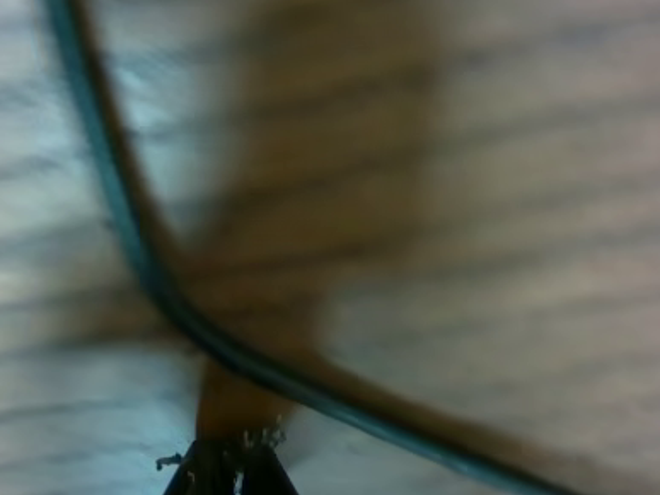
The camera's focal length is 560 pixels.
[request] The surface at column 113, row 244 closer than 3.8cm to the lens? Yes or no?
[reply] No
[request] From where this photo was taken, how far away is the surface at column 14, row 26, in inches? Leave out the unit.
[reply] 2.7
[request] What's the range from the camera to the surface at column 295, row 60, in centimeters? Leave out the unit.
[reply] 7.5
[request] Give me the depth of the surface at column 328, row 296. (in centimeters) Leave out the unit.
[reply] 8.7
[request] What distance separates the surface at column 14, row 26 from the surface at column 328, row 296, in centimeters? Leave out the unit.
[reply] 5.8
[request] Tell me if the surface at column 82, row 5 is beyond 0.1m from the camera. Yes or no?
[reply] No
